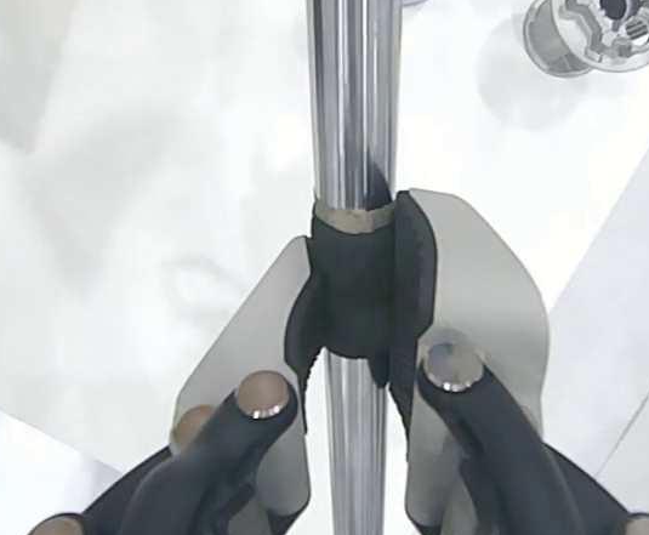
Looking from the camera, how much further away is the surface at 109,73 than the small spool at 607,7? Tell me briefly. 6.0 centimeters farther.
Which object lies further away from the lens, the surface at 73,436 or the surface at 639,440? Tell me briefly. I'd go with the surface at 639,440.
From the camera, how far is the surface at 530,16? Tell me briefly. The surface at 530,16 sits about 27.5 centimeters away.
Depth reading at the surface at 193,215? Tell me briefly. It's roughly 30.2 centimeters from the lens.
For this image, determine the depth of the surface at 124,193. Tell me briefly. Depth: 30.0 centimeters.
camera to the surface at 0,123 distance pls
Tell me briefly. The camera is 29.3 centimeters from the surface at 0,123.
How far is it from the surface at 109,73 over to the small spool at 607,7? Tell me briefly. The distance is about 23.7 centimeters.
